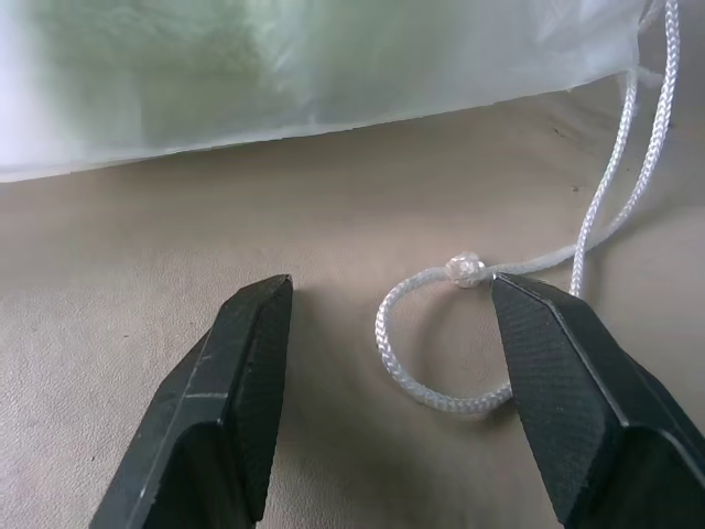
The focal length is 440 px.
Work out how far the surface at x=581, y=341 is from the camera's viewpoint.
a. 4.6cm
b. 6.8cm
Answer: b
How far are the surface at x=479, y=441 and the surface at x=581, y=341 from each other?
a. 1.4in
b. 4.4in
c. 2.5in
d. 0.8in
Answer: a
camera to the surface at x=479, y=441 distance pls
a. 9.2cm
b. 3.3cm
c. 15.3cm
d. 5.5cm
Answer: a
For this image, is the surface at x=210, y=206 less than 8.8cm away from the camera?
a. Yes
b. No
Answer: b
